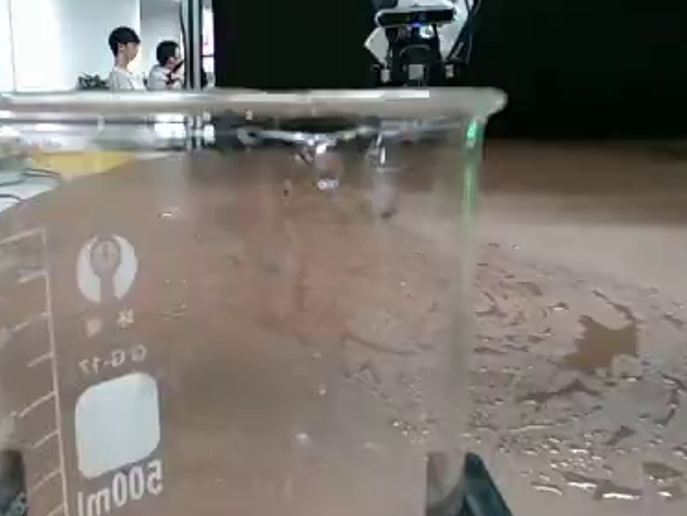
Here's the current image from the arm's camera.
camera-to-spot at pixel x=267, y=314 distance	11.2 centimetres
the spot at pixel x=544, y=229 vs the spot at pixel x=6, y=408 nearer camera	the spot at pixel x=6, y=408
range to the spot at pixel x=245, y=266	10.8 centimetres
